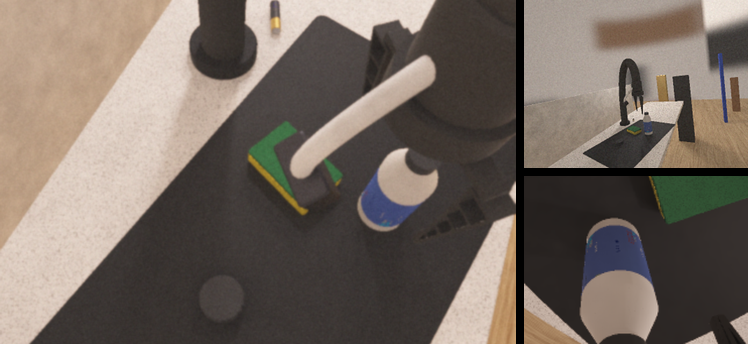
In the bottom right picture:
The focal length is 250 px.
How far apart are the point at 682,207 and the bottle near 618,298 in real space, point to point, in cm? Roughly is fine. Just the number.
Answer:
11
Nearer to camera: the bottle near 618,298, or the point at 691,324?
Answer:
bottle near 618,298
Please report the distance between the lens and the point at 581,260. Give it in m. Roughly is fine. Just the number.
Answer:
0.26
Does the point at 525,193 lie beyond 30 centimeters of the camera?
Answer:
No.
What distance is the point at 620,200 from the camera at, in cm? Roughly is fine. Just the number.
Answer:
23
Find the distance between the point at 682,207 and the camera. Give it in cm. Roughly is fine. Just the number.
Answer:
22
